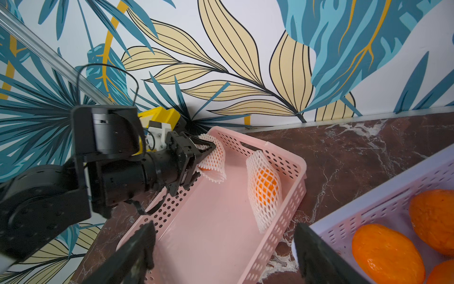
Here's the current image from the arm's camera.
Prompt: How far laterally do the gripper fingers have to travel to be aligned with the orange at (386, 255) (centimeters)? A rough figure will do. Count left as positive.
Response: -18

Prompt: How far forward must the end effector still travel before its fingertips draw level with the pink basket at (211, 246) (centimeters)? A rough figure will do.
Response: 14

Prompt: To center the pink basket at (211, 246) on the gripper's axis, what sideways and vertical motion is required (centimeters)? A rough figure will do. Positive means left and up.
Response: 2, -24

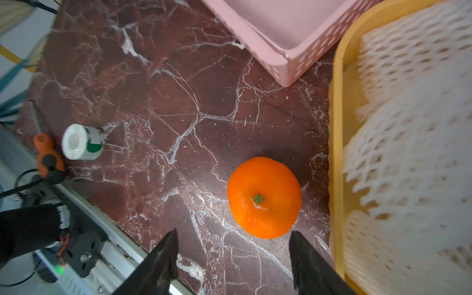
Prompt: How far laterally do the gripper fingers have to travel to be aligned with the pink basket at (287, 32) (centimeters)? A rough figure will do. Positive means left.
Response: -7

Prompt: How far forward must the end effector still travel before its fingertips draw level with the orange at (264, 191) (centimeters)? A rough figure will do.
Response: 6

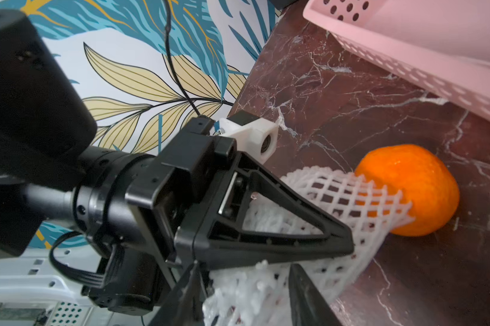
Prompt: How far laterally do the gripper fingers have to travel to be aligned with the pink basket at (449, 36) (centimeters)? A rough figure will do. Count left as positive.
Response: -19

Prompt: How far forward must the end effector still travel before its fingertips draw level with the orange at (406, 167) (centimeters)? A rough figure will do.
Response: 6

